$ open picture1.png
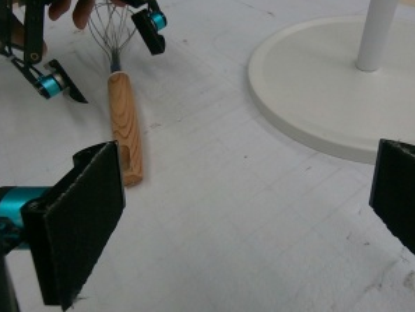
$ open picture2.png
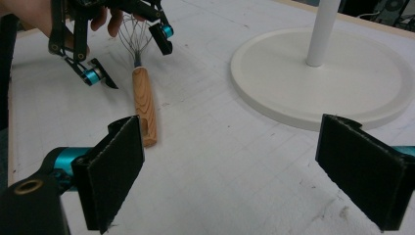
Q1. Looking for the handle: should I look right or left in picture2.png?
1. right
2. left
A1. 2

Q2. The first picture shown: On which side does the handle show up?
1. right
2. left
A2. 2

